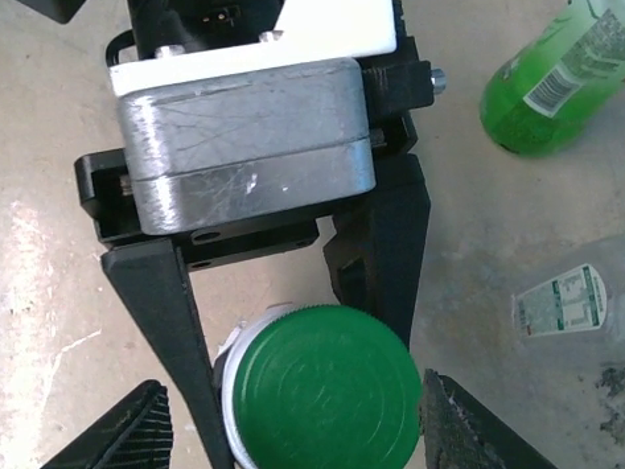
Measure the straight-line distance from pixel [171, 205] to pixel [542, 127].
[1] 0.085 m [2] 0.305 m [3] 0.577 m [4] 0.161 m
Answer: [2] 0.305 m
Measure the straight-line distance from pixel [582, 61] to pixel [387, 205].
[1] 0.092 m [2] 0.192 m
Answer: [2] 0.192 m
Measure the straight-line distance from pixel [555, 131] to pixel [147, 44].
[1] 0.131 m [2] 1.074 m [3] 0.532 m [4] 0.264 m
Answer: [4] 0.264 m
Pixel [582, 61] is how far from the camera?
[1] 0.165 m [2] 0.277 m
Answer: [2] 0.277 m
